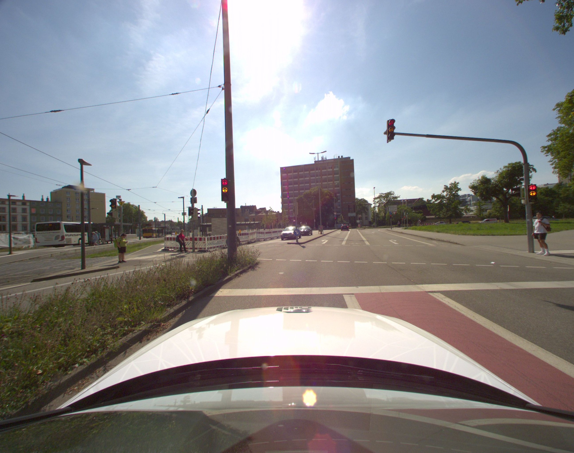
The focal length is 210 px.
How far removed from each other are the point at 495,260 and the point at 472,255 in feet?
5.10

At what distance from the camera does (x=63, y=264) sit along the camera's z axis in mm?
12005

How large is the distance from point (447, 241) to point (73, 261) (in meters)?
25.9

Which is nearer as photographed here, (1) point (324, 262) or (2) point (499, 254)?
(1) point (324, 262)

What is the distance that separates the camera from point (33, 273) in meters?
9.32

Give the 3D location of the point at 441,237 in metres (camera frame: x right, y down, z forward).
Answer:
(14.12, 1.08, 20.14)

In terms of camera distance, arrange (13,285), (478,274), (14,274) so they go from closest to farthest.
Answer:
(478,274), (13,285), (14,274)

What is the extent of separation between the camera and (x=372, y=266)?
7.83m

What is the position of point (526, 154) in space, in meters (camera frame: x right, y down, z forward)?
(11.11, -3.29, 10.15)

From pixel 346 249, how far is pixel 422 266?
5.59 m

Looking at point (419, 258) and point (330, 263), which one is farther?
point (419, 258)

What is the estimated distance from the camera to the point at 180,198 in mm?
20625

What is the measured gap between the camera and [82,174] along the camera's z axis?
9133 millimetres

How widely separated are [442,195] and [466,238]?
74197mm

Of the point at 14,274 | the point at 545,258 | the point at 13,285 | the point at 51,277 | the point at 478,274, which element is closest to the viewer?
the point at 478,274

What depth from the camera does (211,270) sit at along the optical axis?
5563 mm

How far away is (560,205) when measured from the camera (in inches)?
2389

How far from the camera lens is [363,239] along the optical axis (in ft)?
68.3

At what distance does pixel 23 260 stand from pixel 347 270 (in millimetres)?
20947

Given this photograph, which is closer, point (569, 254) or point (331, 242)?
point (569, 254)

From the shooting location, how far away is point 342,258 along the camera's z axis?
971cm

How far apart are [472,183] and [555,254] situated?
142 feet

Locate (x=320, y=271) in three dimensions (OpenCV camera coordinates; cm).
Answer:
(98, 152, 717)
